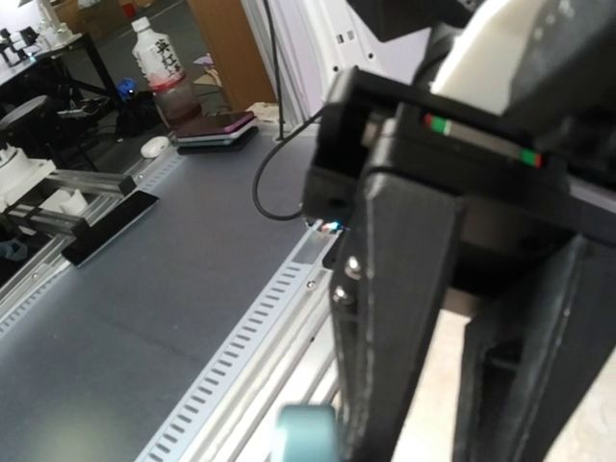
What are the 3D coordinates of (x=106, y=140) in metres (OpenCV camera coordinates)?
(-1.494, -0.692, 3.541)

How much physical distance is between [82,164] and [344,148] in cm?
340.6

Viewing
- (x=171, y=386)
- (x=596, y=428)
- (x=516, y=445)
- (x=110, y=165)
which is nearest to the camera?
(x=516, y=445)

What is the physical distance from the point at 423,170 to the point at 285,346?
37.4 centimetres

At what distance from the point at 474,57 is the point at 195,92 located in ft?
2.992

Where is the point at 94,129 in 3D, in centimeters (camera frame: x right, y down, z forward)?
(-159.4, -77.9, 354.5)

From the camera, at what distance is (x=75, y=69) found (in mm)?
3519

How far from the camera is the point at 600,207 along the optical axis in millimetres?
101

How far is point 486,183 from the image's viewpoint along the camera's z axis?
0.325 ft

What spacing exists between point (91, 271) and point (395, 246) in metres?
0.637

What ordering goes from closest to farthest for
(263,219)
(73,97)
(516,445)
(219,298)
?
(516,445), (219,298), (263,219), (73,97)

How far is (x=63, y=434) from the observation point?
44.2 cm

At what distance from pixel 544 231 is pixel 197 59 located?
335.3 centimetres

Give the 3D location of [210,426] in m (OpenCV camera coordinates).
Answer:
(-0.081, 0.169, 0.405)

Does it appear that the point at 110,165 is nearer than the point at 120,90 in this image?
Yes

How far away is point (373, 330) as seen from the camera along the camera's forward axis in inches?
3.69

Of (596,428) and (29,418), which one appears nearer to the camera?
(596,428)

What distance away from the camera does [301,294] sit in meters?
0.497

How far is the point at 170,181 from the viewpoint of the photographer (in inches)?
30.85

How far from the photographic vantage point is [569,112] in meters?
0.064

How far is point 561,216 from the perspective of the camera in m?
0.097

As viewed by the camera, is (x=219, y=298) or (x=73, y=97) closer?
(x=219, y=298)

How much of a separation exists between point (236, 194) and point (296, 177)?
0.089 m
